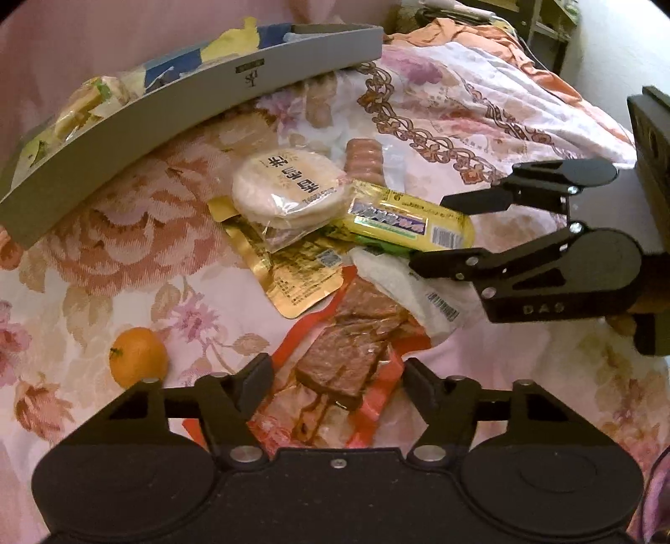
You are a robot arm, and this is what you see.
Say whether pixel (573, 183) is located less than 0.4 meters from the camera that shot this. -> yes
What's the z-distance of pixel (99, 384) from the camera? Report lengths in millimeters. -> Roughly 144 millimeters from the viewpoint.
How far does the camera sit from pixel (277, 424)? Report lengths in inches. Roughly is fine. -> It's about 6 inches away.
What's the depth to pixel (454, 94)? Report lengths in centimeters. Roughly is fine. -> 31 centimeters from the camera.
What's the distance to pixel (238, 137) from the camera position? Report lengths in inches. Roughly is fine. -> About 8 inches from the camera.
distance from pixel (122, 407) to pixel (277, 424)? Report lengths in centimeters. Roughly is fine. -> Approximately 8 centimeters.
